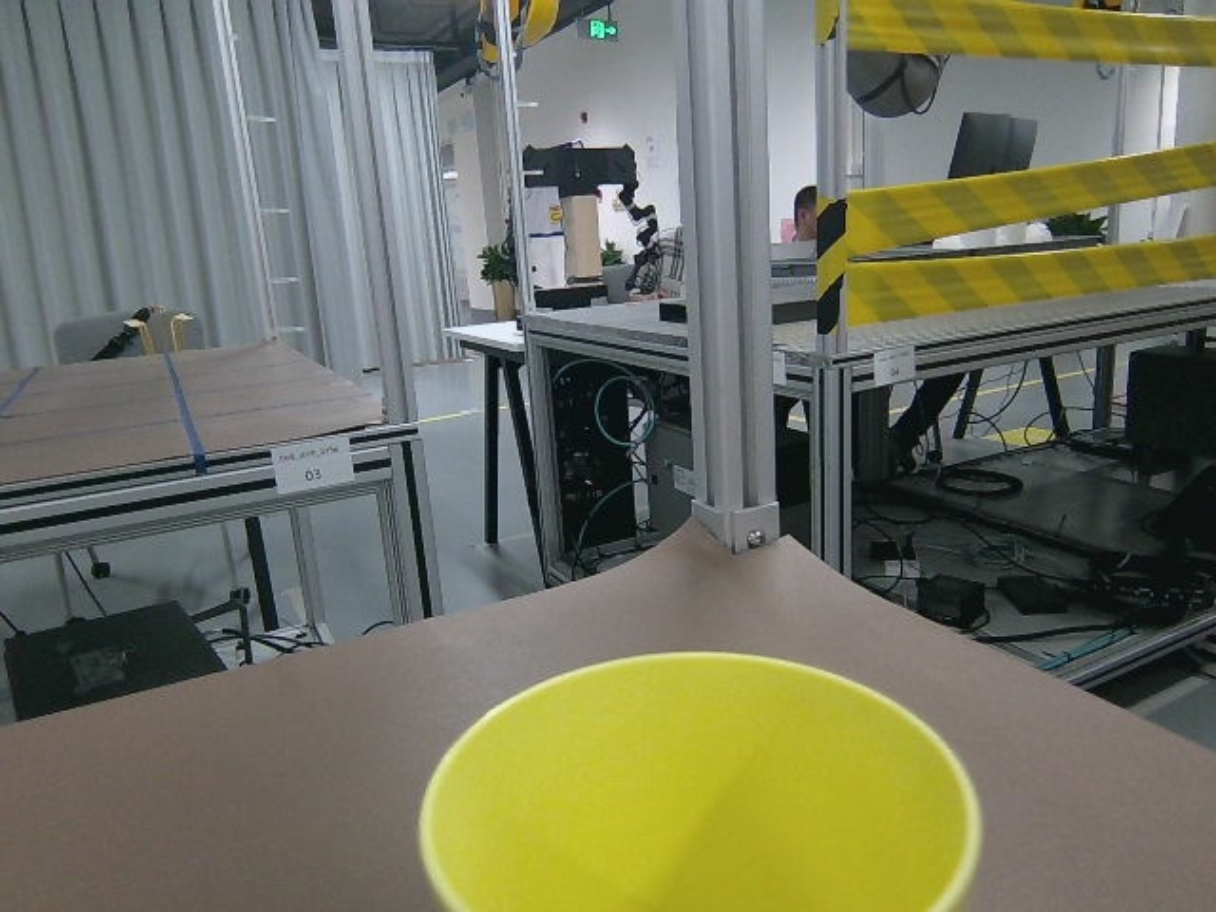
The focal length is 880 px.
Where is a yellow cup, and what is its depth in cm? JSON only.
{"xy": [829, 808], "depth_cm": 20.2}
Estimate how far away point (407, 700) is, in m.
0.368
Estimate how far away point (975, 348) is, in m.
1.380
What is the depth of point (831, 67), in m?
1.181
